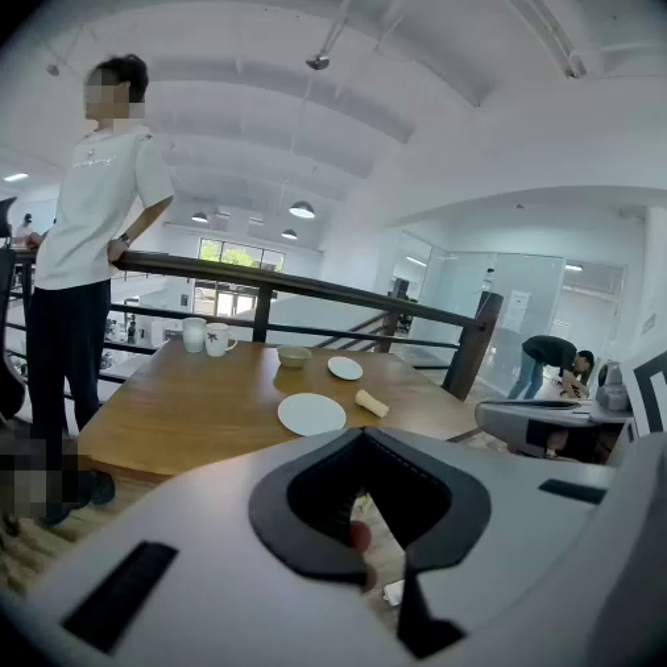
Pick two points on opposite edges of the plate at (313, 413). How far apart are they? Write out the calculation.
True size: about 15.1 cm
Opposite edges: (278, 414), (346, 414)
Apparent size = 346 - 278 = 68 px
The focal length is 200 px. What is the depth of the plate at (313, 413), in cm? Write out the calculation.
Depth = focal length * true size / apparent size = 200 * 15.1 / 68 = 44.4 cm
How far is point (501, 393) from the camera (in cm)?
301.3
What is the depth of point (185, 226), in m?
3.34
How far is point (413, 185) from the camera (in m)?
2.31
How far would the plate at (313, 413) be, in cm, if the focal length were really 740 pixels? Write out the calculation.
Depth = focal length * true size / apparent size = 740 * 15.1 / 68 = 164.3 cm
